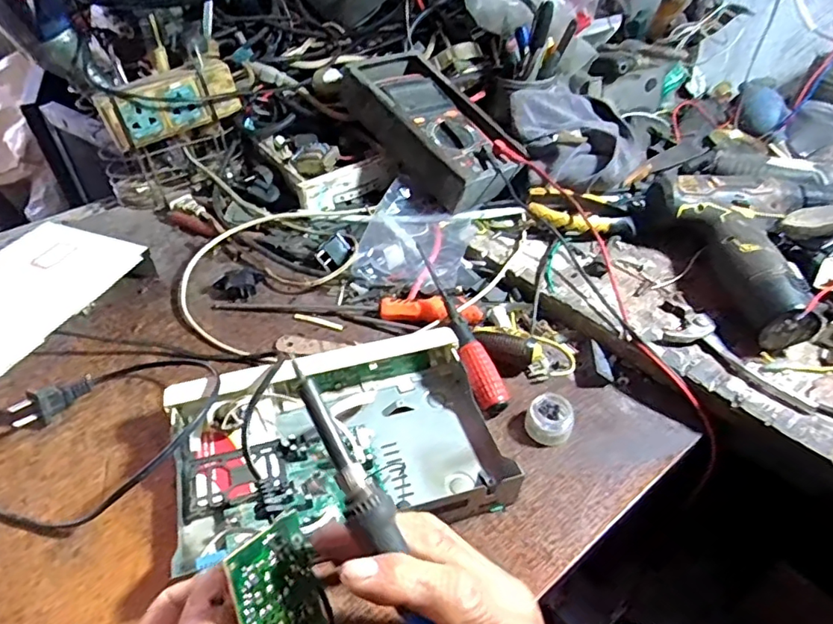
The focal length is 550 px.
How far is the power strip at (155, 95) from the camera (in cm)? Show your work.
Edges: (105, 125), (234, 81)
Real size across the view: about 14.4 cm
Size in pixels = sqrt((234 - 105)^2 + (125 - 81)^2) = 136 px
Distance = focal length * real size / size in pixels = 550 * 14.4 / 136 = 58.2 cm
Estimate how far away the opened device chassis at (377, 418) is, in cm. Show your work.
Edges: (176, 542), (523, 471)
Real size across the view: about 24.7 cm
Size in pixels = sqrt((523 - 176)^2 + (542 - 471)^2) = 354 px
Distance = focal length * real size / size in pixels = 550 * 24.7 / 354 = 38.4 cm
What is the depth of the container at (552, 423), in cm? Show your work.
Edges: (548, 392), (548, 447)
Real size across the view: about 4.2 cm
Size in pixels = 447 - 392 = 55 px
Distance = focal length * real size / size in pixels = 550 * 4.2 / 55 = 42.0 cm
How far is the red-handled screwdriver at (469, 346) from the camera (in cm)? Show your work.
Edges: (416, 244), (499, 411)
Real size across the view: about 15.8 cm
Size in pixels = sqrt((499 - 416)^2 + (411 - 244)^2) = 186 px
Distance = focal length * real size / size in pixels = 550 * 15.8 / 186 = 46.7 cm
